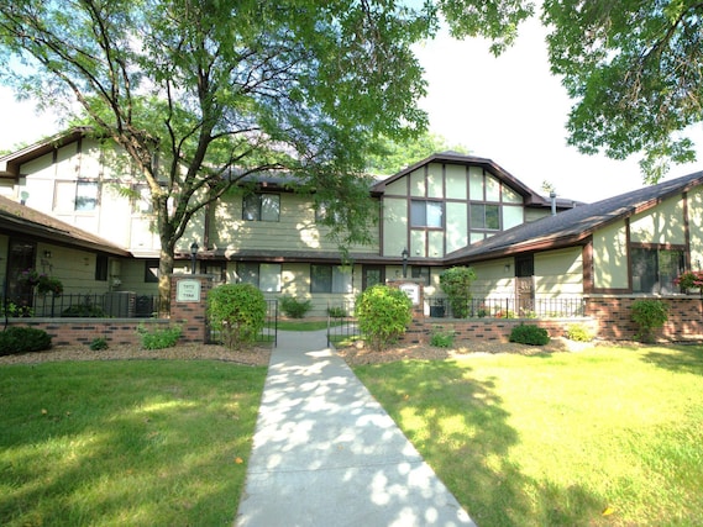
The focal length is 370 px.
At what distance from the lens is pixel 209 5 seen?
18.7 ft

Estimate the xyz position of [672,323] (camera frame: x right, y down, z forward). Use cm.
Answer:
(962, 181, 1068)

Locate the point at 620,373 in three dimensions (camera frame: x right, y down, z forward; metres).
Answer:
(4.73, 1.93, 6.30)

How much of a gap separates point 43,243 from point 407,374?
12.6 meters

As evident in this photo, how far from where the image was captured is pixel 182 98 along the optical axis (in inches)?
432

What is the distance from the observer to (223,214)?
17136 mm

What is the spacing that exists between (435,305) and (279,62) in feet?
37.8

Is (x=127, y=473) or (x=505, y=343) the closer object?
(x=127, y=473)

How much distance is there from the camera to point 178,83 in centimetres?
960

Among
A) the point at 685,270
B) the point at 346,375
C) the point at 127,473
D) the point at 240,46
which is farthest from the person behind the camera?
the point at 685,270

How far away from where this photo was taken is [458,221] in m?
18.5

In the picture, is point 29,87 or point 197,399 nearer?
point 197,399

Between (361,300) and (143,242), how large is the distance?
12.2 metres

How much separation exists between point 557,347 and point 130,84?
13.1 meters

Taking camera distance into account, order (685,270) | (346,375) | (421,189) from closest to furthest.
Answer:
(346,375) < (685,270) < (421,189)

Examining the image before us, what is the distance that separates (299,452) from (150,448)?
4.44 ft

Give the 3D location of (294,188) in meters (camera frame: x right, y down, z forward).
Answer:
(-2.08, -2.78, 13.75)

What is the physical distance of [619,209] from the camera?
10.8 metres

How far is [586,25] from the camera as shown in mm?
7142

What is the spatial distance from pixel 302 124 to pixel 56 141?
855 centimetres

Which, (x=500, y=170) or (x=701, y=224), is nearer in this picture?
(x=701, y=224)

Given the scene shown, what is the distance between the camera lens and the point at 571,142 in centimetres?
1002

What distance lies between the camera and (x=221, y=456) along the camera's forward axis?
11.1ft
